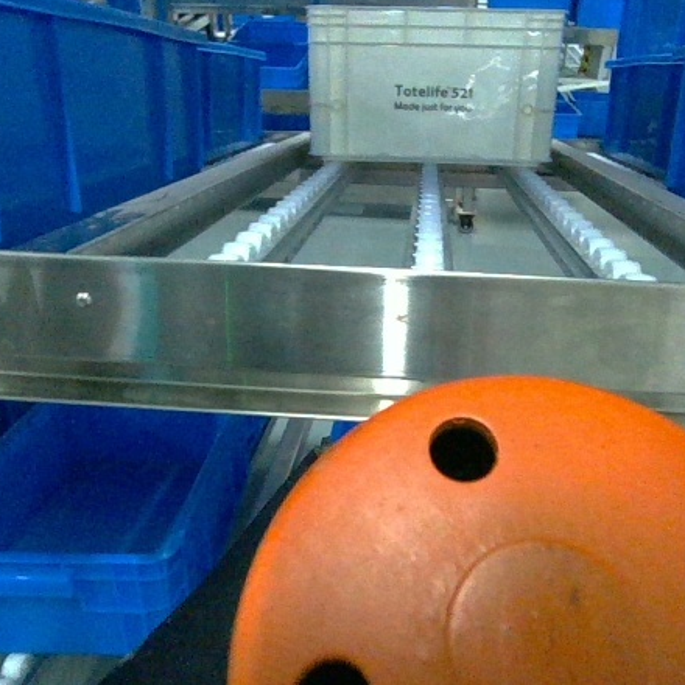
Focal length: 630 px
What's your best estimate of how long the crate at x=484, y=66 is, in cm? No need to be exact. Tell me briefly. Around 37 cm long.
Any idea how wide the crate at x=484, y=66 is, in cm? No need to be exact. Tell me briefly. Best guess: 22 cm.
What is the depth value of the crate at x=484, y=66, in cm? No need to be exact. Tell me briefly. 95 cm, roughly.
